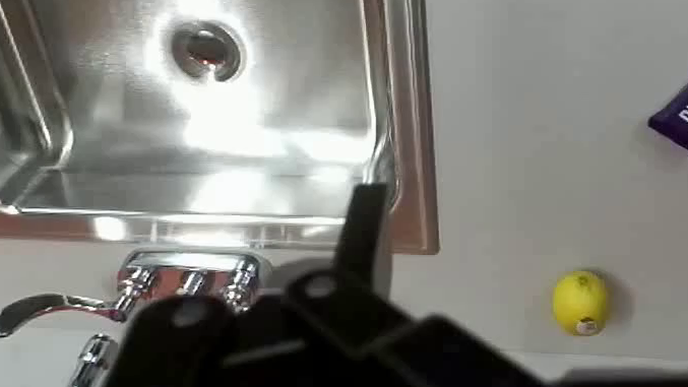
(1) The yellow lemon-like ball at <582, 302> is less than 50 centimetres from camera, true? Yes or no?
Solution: no
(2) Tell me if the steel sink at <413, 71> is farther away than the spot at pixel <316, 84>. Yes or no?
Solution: no
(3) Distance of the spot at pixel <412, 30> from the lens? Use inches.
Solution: about 22.3 inches
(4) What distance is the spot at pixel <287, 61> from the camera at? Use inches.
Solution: about 27.9 inches
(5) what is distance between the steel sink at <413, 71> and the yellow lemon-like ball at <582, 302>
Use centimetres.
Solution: about 26.3 centimetres
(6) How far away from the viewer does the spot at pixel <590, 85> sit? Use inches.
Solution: about 22.1 inches
